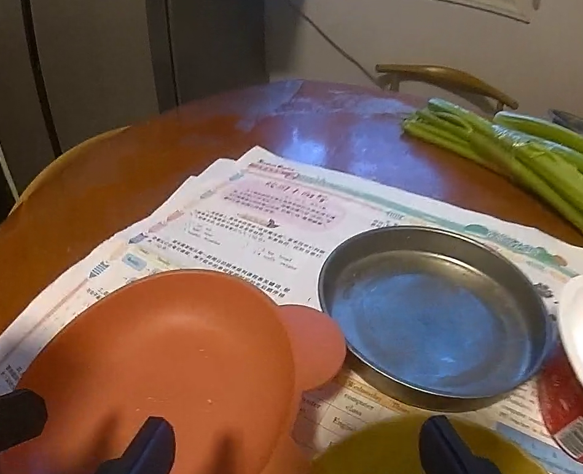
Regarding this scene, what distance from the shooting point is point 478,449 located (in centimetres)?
11.9

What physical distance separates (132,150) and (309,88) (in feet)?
1.199

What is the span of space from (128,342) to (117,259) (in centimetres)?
9.0

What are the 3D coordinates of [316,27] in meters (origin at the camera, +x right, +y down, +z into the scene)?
(0.084, -0.790, 1.247)

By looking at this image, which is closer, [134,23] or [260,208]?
[260,208]

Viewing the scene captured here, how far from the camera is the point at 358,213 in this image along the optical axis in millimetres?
300

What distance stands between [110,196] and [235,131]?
0.186m

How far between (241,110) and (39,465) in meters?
0.517

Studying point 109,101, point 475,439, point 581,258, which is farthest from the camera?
point 109,101

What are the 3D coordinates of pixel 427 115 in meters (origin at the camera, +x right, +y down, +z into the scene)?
(0.171, -0.165, 0.452)

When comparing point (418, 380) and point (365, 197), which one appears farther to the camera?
point (365, 197)

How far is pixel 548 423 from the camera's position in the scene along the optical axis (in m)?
0.139

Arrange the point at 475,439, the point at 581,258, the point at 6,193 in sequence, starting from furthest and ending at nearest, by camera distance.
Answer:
the point at 6,193 > the point at 581,258 > the point at 475,439

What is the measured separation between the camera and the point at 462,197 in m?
0.335

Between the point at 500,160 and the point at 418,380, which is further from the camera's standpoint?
the point at 500,160

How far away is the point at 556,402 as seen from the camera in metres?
0.133

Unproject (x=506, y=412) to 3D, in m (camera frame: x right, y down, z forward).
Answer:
(0.110, 0.083, 0.152)

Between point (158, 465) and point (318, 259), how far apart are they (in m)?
0.183

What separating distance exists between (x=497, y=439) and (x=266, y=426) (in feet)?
0.316

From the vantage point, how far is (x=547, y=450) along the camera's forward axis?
131mm

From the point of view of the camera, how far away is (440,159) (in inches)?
16.07

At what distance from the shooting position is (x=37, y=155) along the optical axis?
113.2cm

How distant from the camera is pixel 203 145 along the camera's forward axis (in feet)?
1.418
